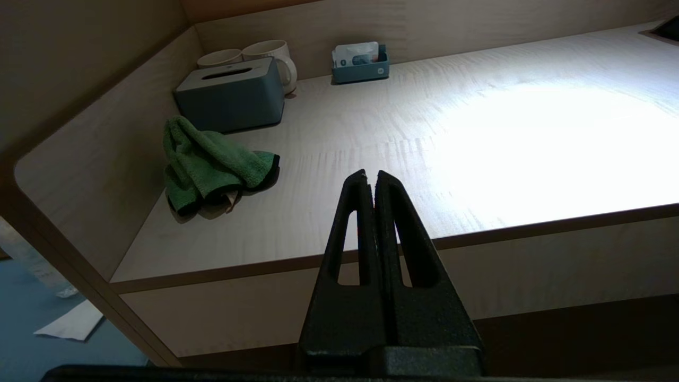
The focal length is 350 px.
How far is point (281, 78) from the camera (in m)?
0.674
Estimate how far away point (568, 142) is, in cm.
44.6
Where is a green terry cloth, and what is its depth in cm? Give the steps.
Pixel: (213, 168)
Edge pixels: (195, 211), (225, 137)
Size in the image = √((225 - 195)² + (211 - 137)²) = 80 px
Actual size ≈ 10.6 cm
Depth = focal length · actual size / size in the image = 350 · 10.6 / 80 = 46.4 cm
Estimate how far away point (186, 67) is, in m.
0.623
